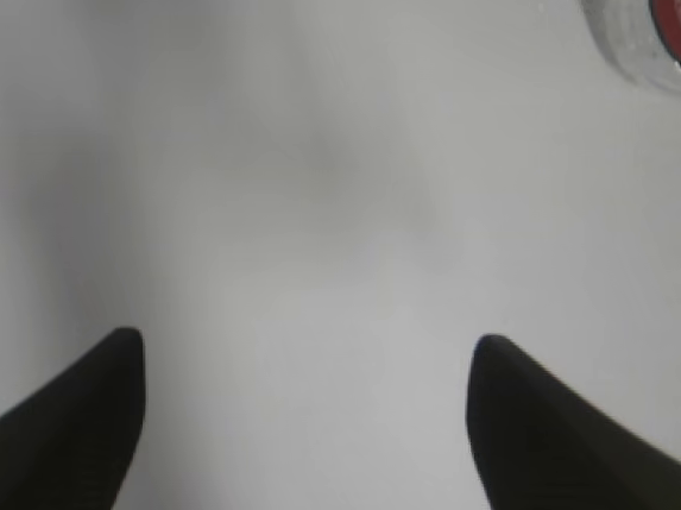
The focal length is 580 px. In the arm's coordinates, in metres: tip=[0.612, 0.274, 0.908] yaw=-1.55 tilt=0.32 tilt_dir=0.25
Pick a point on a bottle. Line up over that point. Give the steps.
Bottle: at (645, 5)
Where the gripper would land: (328, 267)
Error right in the picture ≈ 0.113 m
Error up in the picture ≈ 0.099 m
Picture right, in the arm's axes = (cos(yaw), sin(yaw)) = (cos(-1.55), sin(-1.55)) = (0.021, -1.000)
Picture up, in the arm's axes = (-sin(yaw), cos(yaw)) = (1.000, 0.021)
Move = error right * picture right + error up * picture up = 0.113 * (0.021, -1.000) + 0.099 * (1.000, 0.021) = (0.101, -0.111) m
Target = tip + move = (0.612, 0.274) + (0.101, -0.111) = (0.713, 0.163) m
Distance to move = sqrt(0.101^2 + (-0.111)^2) = 0.150 m
Lined up before the move (within 0.02 m)? 0.150 >= 0.02, so no
